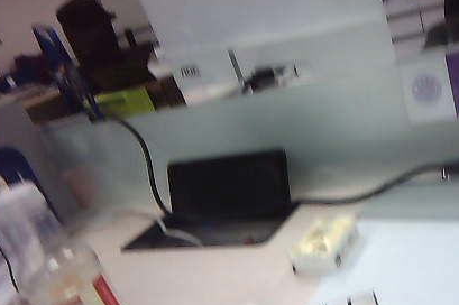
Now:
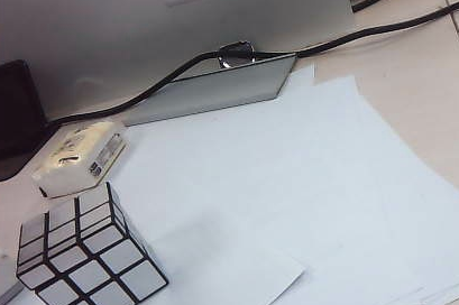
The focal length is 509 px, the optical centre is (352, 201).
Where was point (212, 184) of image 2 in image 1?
[441, 298]
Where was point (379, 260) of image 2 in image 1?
out of view
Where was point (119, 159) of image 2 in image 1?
[353, 251]
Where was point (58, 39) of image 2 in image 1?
[315, 137]
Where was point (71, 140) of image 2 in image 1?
[321, 231]
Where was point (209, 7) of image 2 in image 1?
[445, 128]
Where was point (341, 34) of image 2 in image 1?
out of view
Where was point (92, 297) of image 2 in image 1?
out of view
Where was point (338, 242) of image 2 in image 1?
out of view
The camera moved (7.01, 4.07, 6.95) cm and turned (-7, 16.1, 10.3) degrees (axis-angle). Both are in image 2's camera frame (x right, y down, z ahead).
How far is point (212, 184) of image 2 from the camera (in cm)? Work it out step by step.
In image 1: (441, 298)
Lens distortion: small
With the camera's turn undone = (441, 298) rotated by (7, -16.1, -10.3) degrees = (307, 230)
Parallax in x = 307 - 212 = 95 px
Pixels from centre = 307 - 352 = -45 px
Depth = (focal length * move right - pixels from centre * move ahead) / parallax = (509 * 7.01 - (-45) * 6.95) / 95 = (3568.09 - (-312.75)) / 95 = 3880.84 / 95 = 40.9 cm
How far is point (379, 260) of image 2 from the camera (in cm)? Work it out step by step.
In image 1: out of view, so can't triangulate
Depth: about 28.8 cm
